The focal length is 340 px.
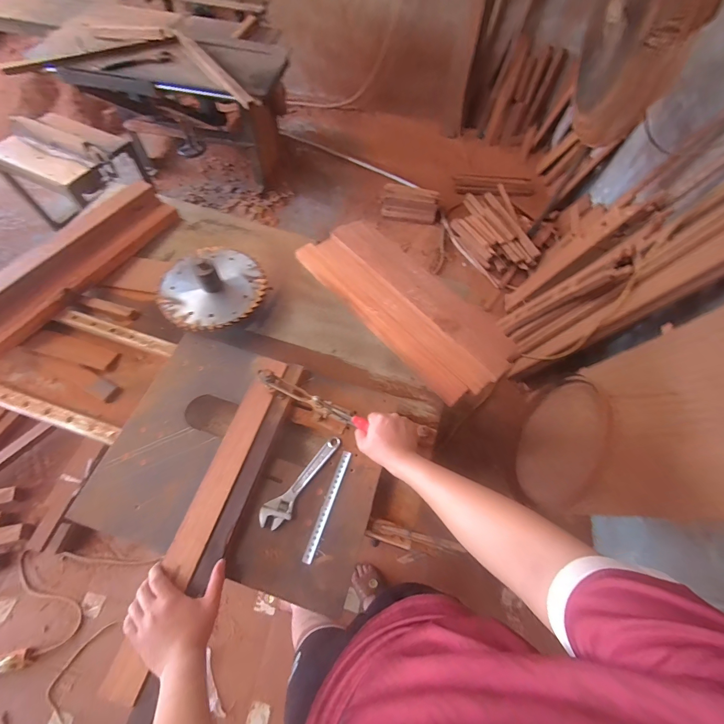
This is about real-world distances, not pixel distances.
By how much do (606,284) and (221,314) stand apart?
1.249 metres

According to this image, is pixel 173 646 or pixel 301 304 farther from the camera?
pixel 301 304

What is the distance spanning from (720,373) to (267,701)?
1716 mm

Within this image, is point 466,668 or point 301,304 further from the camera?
point 301,304

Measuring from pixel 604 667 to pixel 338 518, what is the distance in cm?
43.1

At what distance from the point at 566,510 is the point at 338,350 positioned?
103.1cm

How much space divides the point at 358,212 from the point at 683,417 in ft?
6.645

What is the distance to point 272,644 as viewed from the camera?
1213mm

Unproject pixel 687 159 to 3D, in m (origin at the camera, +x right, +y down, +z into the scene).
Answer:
(1.347, -0.836, 1.386)

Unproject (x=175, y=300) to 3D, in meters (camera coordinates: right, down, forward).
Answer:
(-0.428, -0.141, 0.768)

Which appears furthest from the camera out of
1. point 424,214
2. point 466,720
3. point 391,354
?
point 424,214

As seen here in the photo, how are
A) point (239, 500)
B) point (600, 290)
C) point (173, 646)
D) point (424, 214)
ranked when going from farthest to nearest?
point (424, 214)
point (600, 290)
point (239, 500)
point (173, 646)

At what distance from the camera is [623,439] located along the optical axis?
41.89 inches

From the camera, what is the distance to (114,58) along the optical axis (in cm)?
142.5

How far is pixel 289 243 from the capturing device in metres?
0.978

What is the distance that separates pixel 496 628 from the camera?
43.7 centimetres

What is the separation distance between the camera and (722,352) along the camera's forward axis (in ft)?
2.902

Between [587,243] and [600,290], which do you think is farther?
[587,243]

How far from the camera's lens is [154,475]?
0.624m

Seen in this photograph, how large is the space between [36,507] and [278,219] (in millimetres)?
1924

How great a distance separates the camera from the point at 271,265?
0.920 metres

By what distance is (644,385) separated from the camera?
41.83 inches

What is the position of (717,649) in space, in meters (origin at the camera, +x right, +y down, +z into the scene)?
(0.228, 0.184, 0.215)
